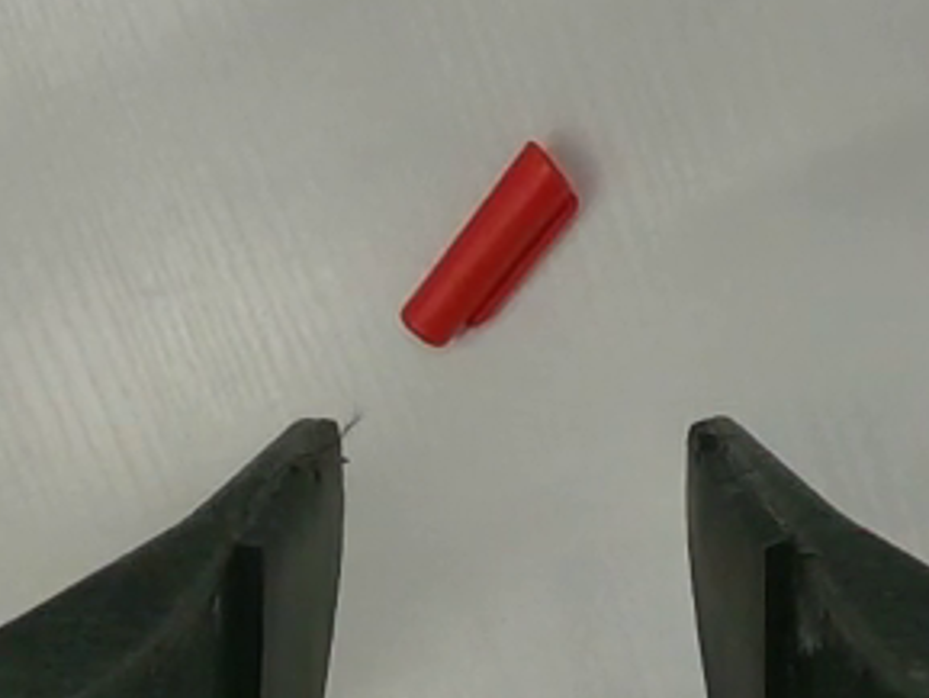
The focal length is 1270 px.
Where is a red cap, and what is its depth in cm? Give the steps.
Pixel: (535, 201)
Opposite edges: (425, 339), (558, 169)
Span in pixels = √((558 − 425)² + (339 − 169)²) = 216 px
Actual span ≈ 4.0 cm
Distance = focal length × actual span ÷ span in pixels = 1270 × 4.0 ÷ 216 = 23.5 cm
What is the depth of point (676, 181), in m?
0.230
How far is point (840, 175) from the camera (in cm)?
22.5
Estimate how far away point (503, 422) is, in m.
0.243
